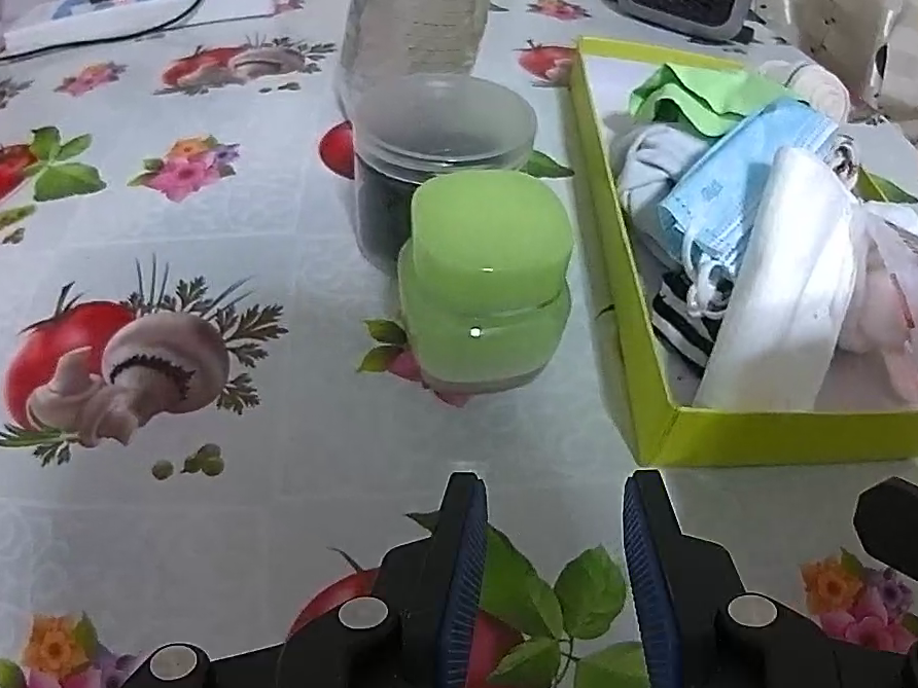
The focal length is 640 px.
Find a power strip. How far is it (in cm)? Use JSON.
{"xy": [161, 1], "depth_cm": 38.6}
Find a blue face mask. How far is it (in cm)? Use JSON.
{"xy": [742, 191], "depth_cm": 22.0}
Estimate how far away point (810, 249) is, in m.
0.21
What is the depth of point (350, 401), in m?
0.21
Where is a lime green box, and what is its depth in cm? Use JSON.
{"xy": [819, 428], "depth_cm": 19.9}
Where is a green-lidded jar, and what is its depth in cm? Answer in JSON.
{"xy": [490, 279], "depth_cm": 17.6}
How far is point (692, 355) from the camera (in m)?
0.23
